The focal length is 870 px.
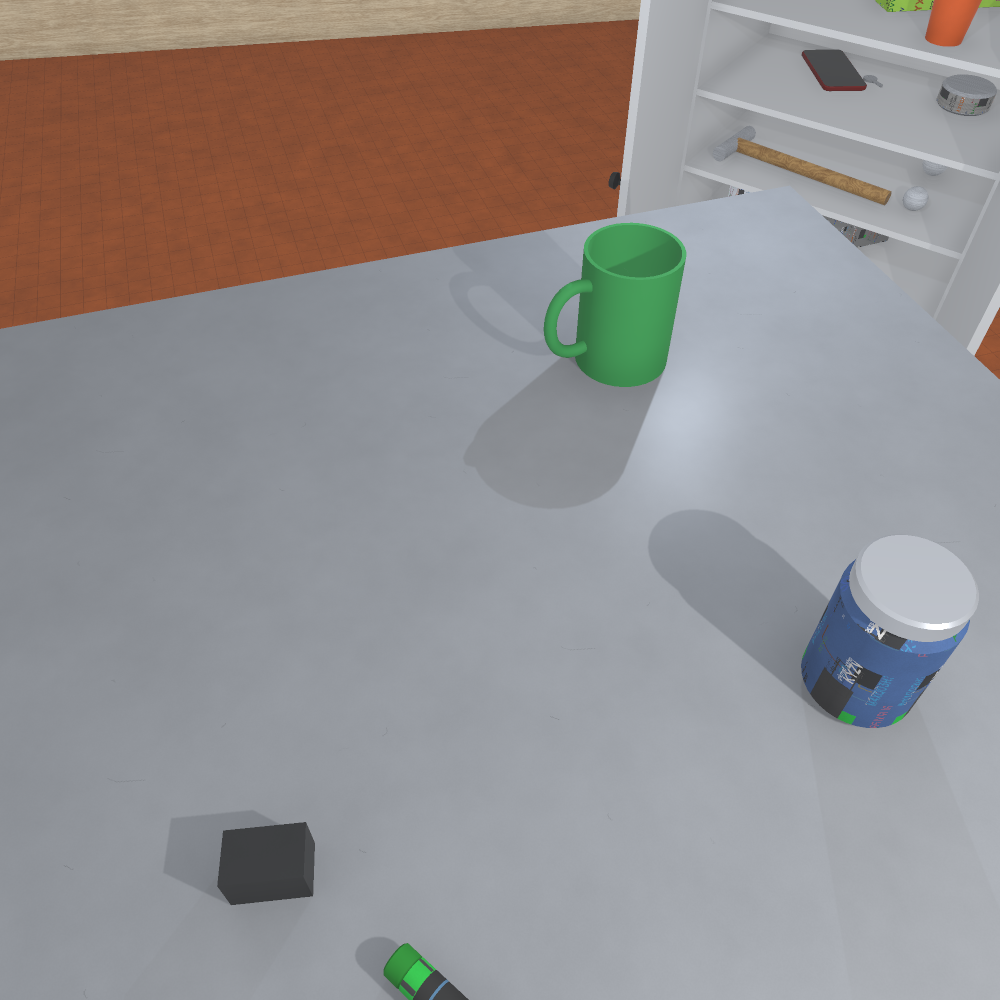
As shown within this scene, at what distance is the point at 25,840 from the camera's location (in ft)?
1.511

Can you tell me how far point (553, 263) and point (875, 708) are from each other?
500 mm

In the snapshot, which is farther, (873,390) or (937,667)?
(873,390)

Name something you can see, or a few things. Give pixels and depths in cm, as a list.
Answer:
- block (267,863): 42.5 cm

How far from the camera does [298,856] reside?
1.401 ft

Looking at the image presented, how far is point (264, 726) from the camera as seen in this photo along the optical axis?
504 millimetres

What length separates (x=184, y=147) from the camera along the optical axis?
2242 millimetres

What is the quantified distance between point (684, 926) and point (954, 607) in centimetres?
20.7

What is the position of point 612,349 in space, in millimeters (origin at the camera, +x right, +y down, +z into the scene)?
(87, -117, 675)

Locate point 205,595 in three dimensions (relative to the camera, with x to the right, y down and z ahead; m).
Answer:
(-0.191, 0.062, 0.565)

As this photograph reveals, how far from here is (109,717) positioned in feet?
1.665

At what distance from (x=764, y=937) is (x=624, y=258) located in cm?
48.8

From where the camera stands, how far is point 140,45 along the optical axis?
2.630m

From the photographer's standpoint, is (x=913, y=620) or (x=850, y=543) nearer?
(x=913, y=620)

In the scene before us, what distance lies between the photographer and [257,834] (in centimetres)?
43.4

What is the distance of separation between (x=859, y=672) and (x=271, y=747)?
1.073ft

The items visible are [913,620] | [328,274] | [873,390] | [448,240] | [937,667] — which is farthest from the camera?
[448,240]

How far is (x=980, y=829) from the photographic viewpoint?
465 millimetres
